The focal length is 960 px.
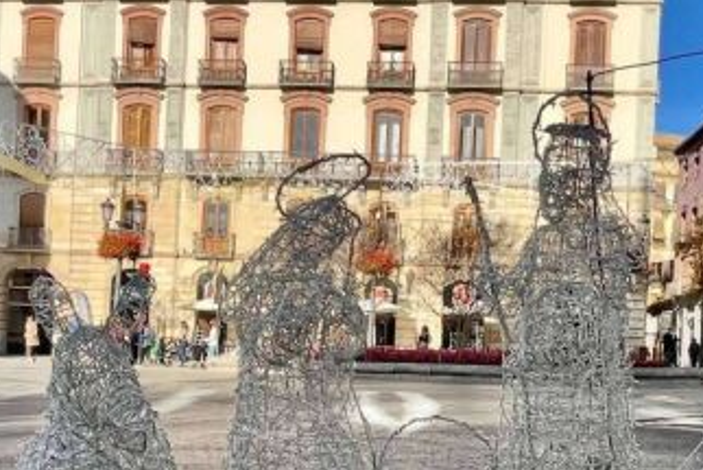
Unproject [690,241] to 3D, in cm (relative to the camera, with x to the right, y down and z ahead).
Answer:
(543, 10, 1512)

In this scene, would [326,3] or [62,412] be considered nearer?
[62,412]

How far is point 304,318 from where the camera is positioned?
428cm

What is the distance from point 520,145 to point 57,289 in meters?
30.3

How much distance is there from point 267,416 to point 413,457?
6.04m

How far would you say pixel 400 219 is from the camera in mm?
33315

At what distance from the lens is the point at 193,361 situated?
3066 cm

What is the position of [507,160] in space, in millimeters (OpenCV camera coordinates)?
(5406, -2548, 33153)

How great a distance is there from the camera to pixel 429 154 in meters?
33.9

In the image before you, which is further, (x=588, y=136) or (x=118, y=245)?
(x=118, y=245)

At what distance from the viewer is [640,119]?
32.9 m

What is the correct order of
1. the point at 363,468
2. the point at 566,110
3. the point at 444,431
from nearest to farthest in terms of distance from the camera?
the point at 363,468, the point at 444,431, the point at 566,110

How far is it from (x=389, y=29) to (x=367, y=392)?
19.6 m

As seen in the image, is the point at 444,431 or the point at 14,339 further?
the point at 14,339

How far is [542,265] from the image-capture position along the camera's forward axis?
4.36 metres

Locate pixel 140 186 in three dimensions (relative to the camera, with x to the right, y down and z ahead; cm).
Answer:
(-757, -169, 3528)

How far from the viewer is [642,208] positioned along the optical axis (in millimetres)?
32870

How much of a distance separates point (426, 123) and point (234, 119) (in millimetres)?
6988

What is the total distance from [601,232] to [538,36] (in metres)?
30.7

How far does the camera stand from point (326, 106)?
34.9m

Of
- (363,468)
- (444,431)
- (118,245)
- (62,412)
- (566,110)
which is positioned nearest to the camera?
(62,412)

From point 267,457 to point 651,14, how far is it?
105 ft

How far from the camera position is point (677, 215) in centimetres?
5332
